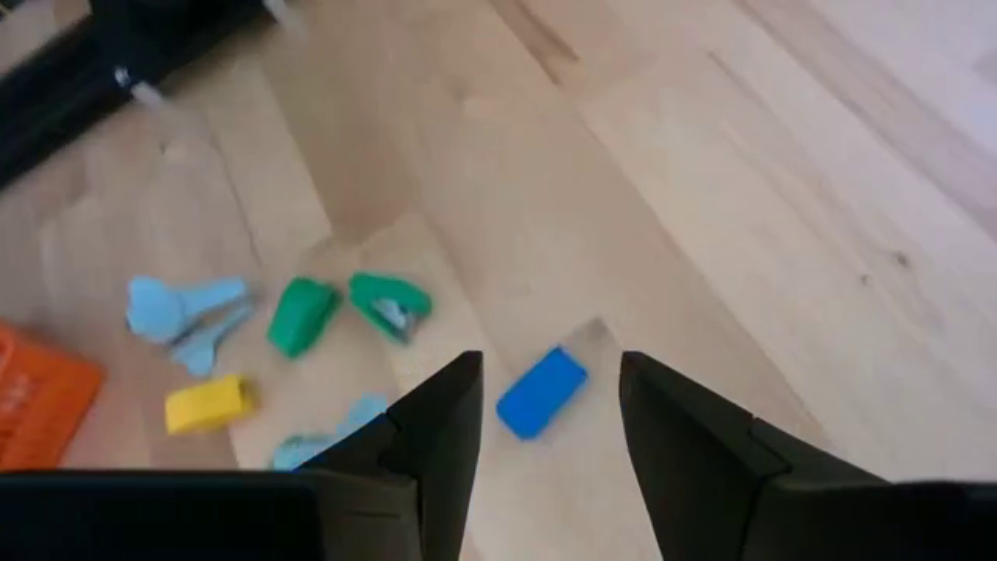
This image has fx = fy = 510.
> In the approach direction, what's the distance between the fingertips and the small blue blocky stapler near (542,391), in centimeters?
Still 7.7 cm.
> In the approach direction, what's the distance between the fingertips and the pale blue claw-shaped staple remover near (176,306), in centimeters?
Still 12.5 cm.
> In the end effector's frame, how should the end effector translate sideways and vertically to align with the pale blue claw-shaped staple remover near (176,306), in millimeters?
The gripper should go 167 mm left and 36 mm down.
